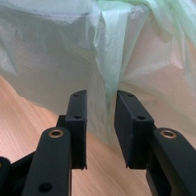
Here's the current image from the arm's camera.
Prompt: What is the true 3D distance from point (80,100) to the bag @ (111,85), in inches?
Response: 1.3 inches

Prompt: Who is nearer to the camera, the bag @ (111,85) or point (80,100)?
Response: point (80,100)

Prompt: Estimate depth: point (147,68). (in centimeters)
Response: 14.3 centimeters

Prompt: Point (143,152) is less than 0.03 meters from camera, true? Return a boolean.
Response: false

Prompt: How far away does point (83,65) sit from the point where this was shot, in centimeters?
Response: 12.1 centimeters

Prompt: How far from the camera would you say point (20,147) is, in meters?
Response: 0.210 meters

